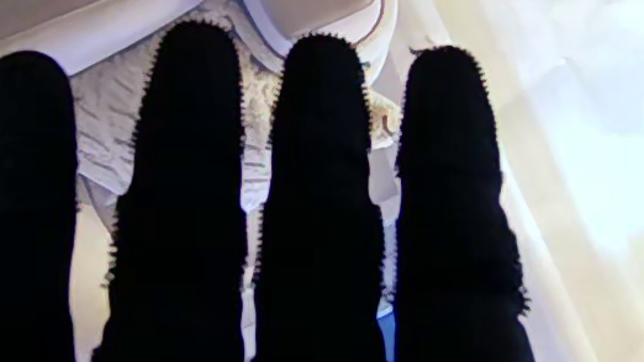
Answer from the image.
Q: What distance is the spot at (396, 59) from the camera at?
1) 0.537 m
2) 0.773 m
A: 1
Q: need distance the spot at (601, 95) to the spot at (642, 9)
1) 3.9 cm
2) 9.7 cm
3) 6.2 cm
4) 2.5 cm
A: 2
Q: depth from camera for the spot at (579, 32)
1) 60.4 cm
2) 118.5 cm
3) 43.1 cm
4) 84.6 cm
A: 1
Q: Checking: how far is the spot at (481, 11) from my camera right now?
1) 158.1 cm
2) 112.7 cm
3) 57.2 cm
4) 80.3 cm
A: 3
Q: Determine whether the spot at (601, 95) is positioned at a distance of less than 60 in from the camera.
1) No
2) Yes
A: 2
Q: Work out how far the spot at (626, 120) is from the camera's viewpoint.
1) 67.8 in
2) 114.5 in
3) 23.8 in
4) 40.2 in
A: 3
